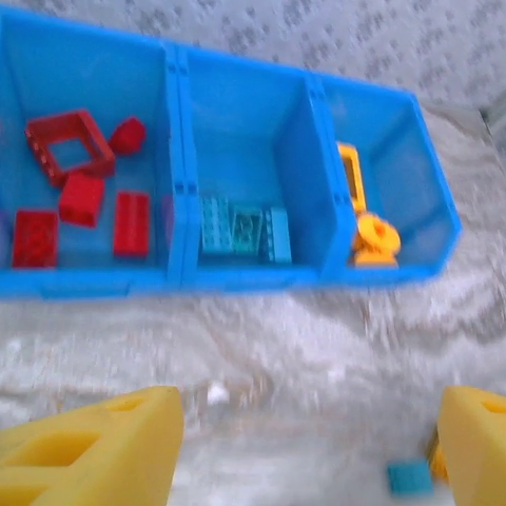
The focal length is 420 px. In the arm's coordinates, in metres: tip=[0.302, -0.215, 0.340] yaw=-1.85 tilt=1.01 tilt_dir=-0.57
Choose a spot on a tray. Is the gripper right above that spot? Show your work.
Tray: at (178, 279)
Spot straight below the gripper: (157, 458)
Offset right in the picture: about -0.011 m (measured in the arm's xy plane; from this camera angle, the point appears right of the landing spot)
Offset up in the picture: about 0.140 m
Picture right, in the arm's axes = (cos(yaw), sin(yaw)) = (cos(-1.85), sin(-1.85)) = (-0.276, -0.961)
Picture up, in the arm's axes = (-sin(yaw), cos(yaw)) = (0.961, -0.276)
Move = offset right * picture right + offset up * picture up = -0.011 * (-0.276, -0.961) + 0.140 * (0.961, -0.276) = (0.138, -0.028) m
Target = tip + move = (0.302, -0.215) + (0.138, -0.028) = (0.440, -0.243) m
Distance to move = sqrt(0.138^2 + (-0.028)^2) = 0.141 m
Lined up (within 0.02 m)? 0.141 >= 0.02, so no
